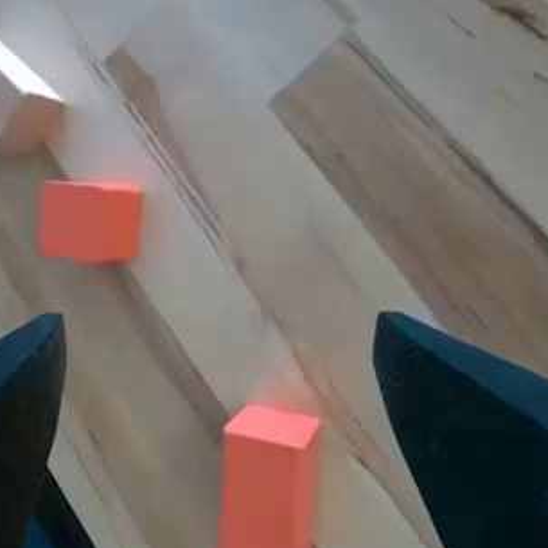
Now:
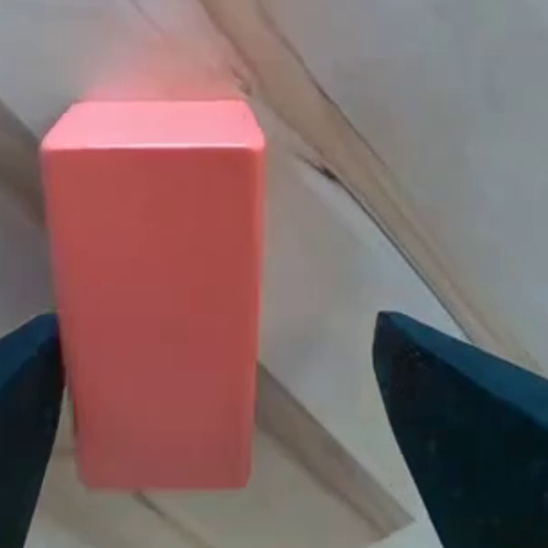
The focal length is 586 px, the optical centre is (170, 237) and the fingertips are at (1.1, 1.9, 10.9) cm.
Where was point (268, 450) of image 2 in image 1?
out of view
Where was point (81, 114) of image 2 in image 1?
[246, 411]
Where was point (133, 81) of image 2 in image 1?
[270, 399]
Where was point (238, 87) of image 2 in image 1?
[316, 409]
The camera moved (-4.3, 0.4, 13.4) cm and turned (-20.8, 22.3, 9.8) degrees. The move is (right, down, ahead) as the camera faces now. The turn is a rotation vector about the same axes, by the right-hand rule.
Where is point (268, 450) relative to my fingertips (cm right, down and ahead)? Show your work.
Same point in image 1: out of view, so can't triangulate
Estimated depth ~ 13.2 cm
Right of the camera = (x - centre x) * depth / focal length = (268 - 170) * 13.2 / 586 = 2.2 cm
Down from the camera = (y - centre y) * depth / focal length = (450 - 237) * 13.2 / 586 = 4.8 cm
Offset = (right, down, depth) - fingertips = (2.2, 4.8, 13.2) - (1.1, 1.9, 10.9) = (1.1, 2.9, 2.3) cm
Between the fingers? no
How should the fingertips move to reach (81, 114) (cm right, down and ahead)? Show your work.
Same point in image 1: (246, 411)
Lens distortion: small
Corrected for the turn = (246, 411) rotated by (20.8, -22.3, -9.8) degrees = (24, 198)
Disparity in y = 198 - 114 = 84 px
Pixels from centre = 198 - 237 = -39 px
Depth = (focal length * move down - pixels from centre * move ahead) / disparity = (586 * 0.4 - (-39) * 13.4) / 84 = (234.4 - (-522.6)) / 84 = 757 / 84 = 9.0 cm
Right of the camera = (x - centre x) * depth / focal length = (81 - 170) * 9.0 / 586 = -1.4 cm
Down from the camera = (y - centre y) * depth / focal length = (114 - 237) * 9.0 / 586 = -1.9 cm
Offset = (right, down, depth) - fingertips = (-1.4, -1.9, 9.0) - (1.1, 1.9, 10.9) = (-2.5, -3.8, -1.9) cm
Between the fingers? no
